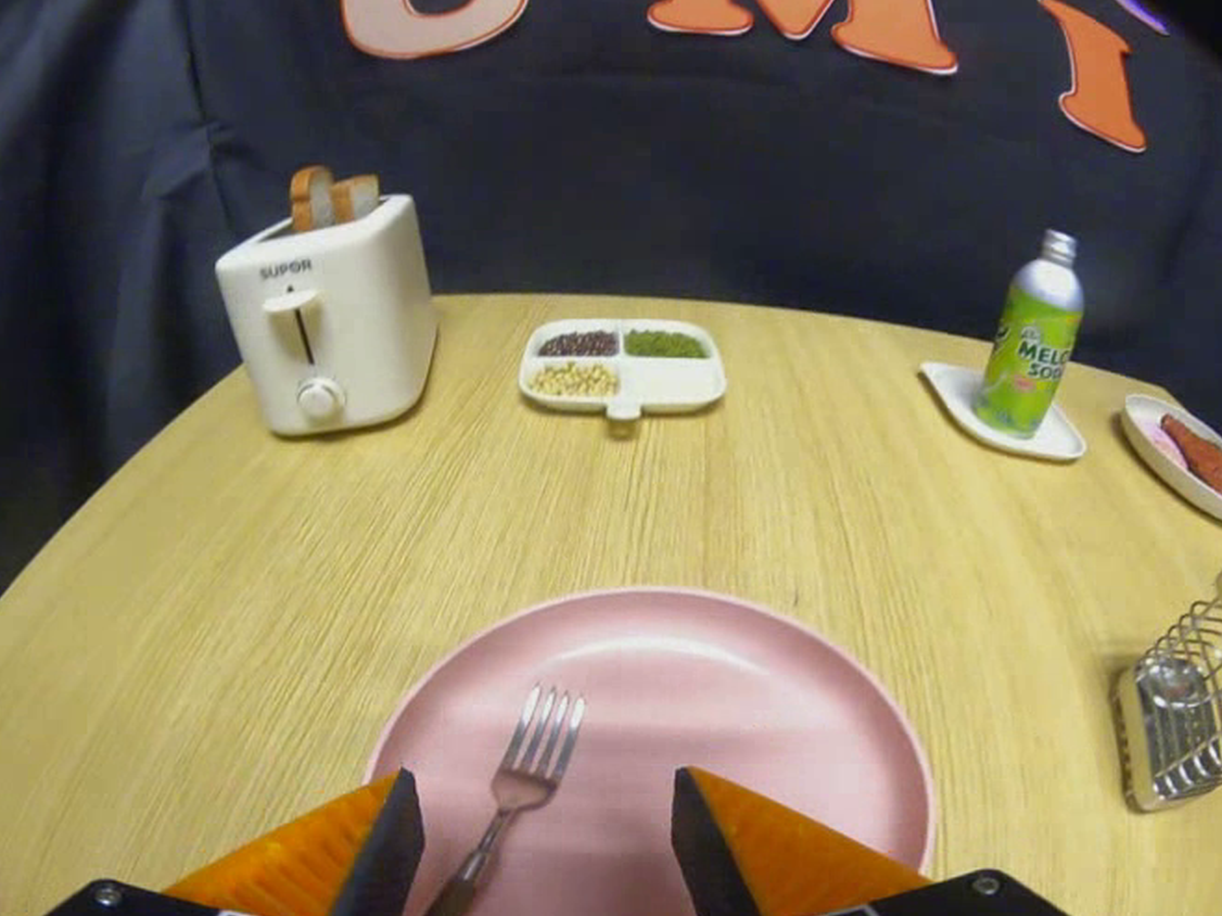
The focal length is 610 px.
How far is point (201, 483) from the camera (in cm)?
40.5
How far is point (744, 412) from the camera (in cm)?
44.0
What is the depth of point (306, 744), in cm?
24.1
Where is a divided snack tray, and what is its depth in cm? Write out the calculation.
Location: (625, 366)
Edge pixels: (518, 370), (724, 370)
Span in pixels = 724 - 518 = 206 px
Real span ≈ 16.8 cm
Depth = focal length * real span / span in pixels = 610 * 16.8 / 206 = 49.7 cm
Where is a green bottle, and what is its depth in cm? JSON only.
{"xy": [1031, 342], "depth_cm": 32.9}
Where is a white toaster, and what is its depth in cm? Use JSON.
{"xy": [329, 318], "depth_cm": 37.1}
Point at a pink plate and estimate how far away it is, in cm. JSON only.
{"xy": [811, 716], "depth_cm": 22.8}
